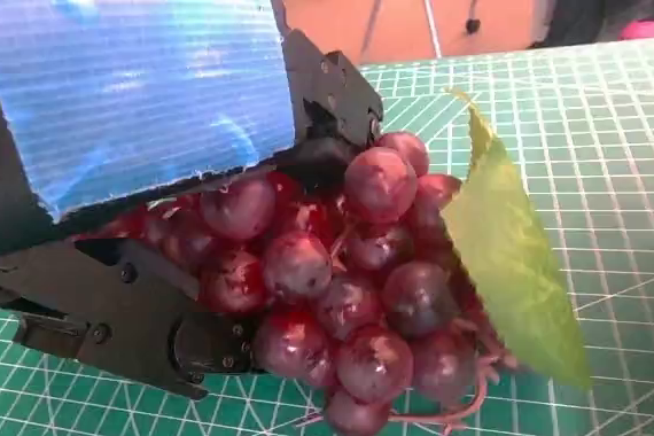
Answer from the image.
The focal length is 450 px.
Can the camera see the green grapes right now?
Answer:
no
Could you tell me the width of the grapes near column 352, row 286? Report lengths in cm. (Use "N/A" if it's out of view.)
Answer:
1.5
